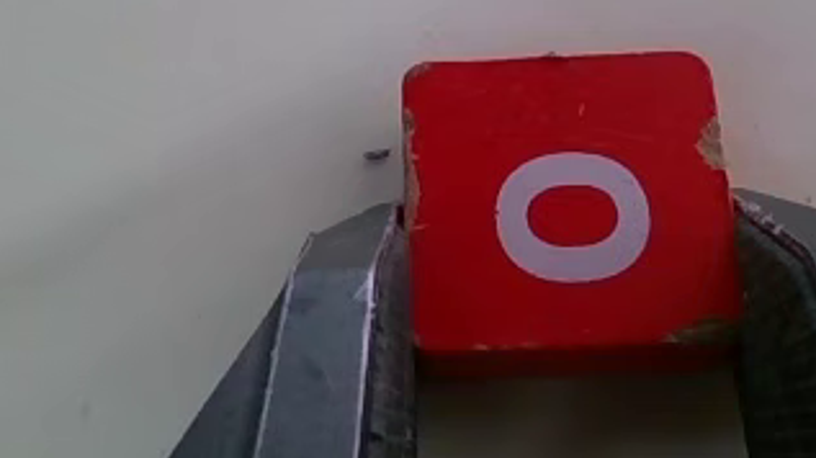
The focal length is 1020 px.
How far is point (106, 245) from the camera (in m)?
0.111
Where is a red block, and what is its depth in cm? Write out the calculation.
Pixel: (570, 209)
Opposite edges: (408, 221), (732, 205)
Apparent span = sqrt((732 - 408)^2 + (221 - 205)^2) = 324 px
Real span: about 3.0 cm
Depth = focal length * real span / apparent span = 1020 * 3.0 / 324 = 9.4 cm
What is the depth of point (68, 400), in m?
0.103
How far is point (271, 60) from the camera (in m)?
0.121
